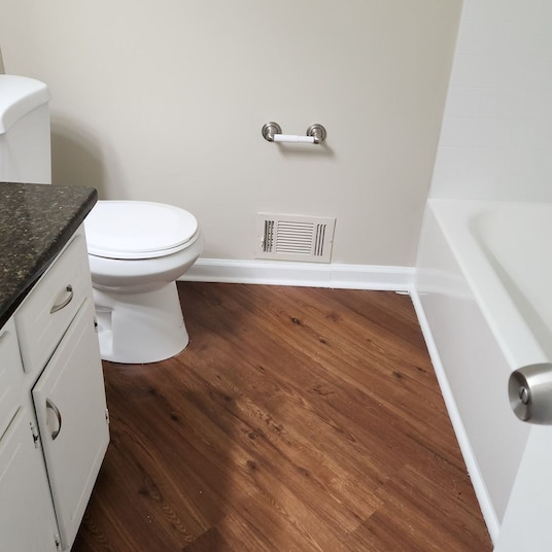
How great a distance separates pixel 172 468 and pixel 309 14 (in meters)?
1.50

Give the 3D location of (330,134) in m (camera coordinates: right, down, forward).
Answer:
(0.20, -0.52, 2.29)

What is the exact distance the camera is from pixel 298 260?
2537 mm

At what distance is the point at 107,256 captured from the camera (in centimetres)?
181

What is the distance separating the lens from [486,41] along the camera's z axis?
2.08 metres

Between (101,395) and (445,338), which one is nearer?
(101,395)

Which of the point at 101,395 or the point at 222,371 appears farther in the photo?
the point at 222,371

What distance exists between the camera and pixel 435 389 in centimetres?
205

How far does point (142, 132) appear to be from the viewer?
230cm

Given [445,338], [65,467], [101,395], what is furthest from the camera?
[445,338]

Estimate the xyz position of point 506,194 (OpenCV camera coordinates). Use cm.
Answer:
(85, -30, 234)

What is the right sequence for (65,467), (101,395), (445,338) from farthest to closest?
(445,338) > (101,395) > (65,467)

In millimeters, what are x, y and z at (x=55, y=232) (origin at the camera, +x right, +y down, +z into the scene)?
(-403, -80, 1134)

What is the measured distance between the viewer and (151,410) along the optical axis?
1892mm

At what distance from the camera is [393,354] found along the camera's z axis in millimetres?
2200

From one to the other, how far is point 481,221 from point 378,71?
0.65 meters

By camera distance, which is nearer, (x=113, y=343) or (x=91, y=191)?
(x=91, y=191)

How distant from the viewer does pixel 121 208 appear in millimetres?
2036

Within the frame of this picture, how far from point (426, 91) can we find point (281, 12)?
22.5 inches

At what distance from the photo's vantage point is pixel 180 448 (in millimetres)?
1766

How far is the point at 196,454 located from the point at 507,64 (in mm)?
1610

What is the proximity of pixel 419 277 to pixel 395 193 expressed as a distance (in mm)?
347

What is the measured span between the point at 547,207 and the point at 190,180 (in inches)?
52.0
